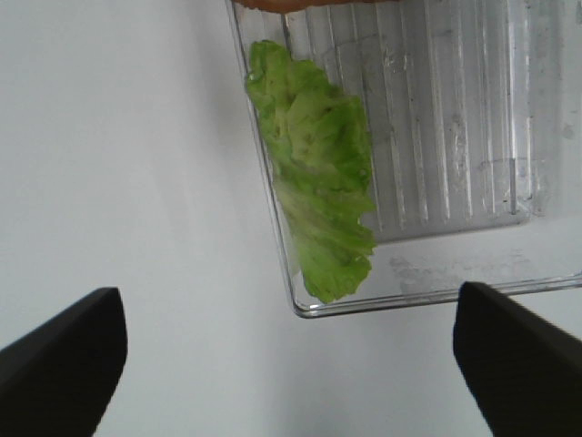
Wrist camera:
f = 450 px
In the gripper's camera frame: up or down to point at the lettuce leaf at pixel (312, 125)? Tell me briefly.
Nudge it up.
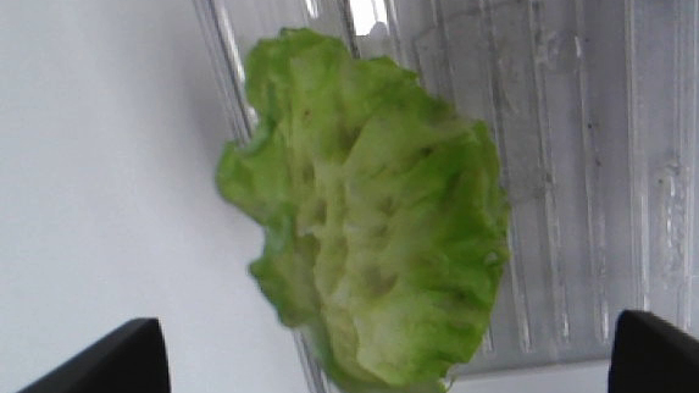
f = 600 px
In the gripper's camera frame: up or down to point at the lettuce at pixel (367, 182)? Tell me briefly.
Nudge it up.
